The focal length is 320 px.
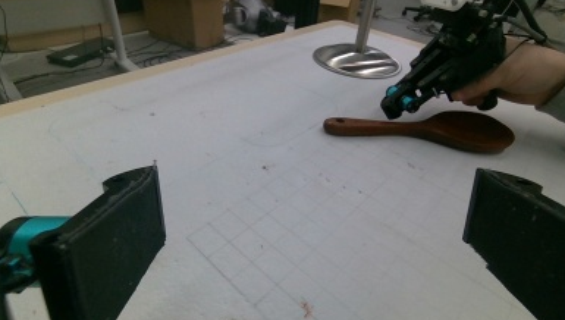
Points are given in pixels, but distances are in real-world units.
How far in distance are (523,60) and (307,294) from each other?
12.92 inches

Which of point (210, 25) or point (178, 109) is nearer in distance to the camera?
point (178, 109)

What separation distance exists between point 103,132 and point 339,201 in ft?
0.813

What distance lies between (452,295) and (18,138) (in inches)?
15.71

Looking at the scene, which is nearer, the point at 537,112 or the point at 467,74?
the point at 467,74

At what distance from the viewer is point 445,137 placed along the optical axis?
351mm

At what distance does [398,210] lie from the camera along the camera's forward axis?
0.271 metres

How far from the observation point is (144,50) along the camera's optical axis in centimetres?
214.7

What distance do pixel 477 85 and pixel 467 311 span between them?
0.809 ft

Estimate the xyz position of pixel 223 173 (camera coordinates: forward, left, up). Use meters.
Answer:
(0.290, 0.054, -0.013)

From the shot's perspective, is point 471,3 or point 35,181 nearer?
point 35,181

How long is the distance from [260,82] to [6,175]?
300 millimetres

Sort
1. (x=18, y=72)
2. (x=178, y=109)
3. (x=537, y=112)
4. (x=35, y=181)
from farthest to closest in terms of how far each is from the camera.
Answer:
(x=18, y=72)
(x=537, y=112)
(x=178, y=109)
(x=35, y=181)

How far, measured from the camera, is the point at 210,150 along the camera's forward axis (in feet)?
1.041

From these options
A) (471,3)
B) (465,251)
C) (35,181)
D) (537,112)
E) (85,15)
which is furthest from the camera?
(85,15)

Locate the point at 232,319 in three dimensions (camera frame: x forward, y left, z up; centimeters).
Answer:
(18.6, 2.9, -9.4)

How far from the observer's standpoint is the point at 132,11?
2295 millimetres

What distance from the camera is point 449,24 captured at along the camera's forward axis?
32.5cm

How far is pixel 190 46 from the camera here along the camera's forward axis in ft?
7.188

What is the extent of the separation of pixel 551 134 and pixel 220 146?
0.413 metres

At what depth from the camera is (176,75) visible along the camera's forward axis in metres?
0.450

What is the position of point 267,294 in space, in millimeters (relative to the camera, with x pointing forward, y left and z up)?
(201, 9, -85)

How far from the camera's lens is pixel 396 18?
3425mm
